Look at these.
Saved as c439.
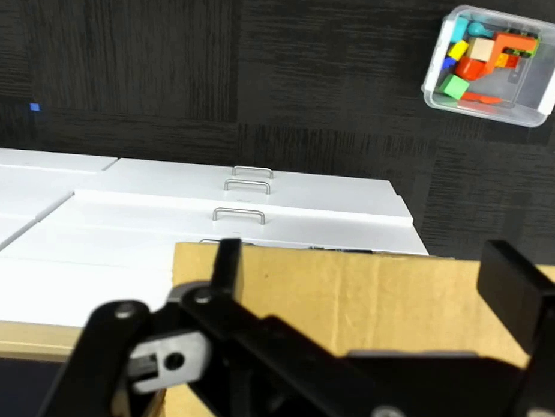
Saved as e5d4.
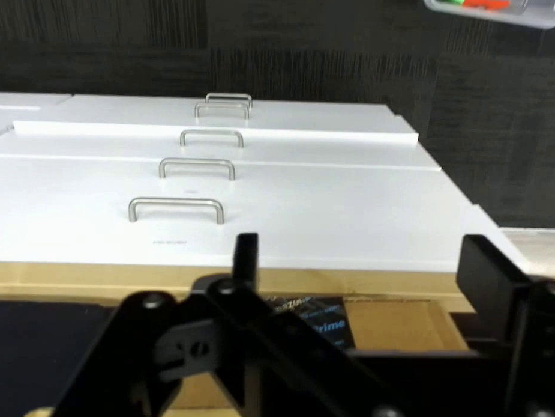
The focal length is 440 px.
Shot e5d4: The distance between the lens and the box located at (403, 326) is 36 centimetres.
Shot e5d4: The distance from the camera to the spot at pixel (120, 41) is 116 centimetres.
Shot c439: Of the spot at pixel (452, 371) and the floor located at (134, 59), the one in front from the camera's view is the spot at pixel (452, 371).
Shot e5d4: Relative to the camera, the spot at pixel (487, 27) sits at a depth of 114 centimetres.
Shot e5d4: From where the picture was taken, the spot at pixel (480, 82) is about 120 centimetres away.
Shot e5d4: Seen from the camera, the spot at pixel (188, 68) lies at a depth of 119 centimetres.
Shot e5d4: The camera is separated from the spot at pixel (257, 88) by 121 centimetres.
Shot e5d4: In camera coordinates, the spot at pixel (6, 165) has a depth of 68 centimetres.
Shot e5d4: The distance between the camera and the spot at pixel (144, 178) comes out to 64 centimetres.
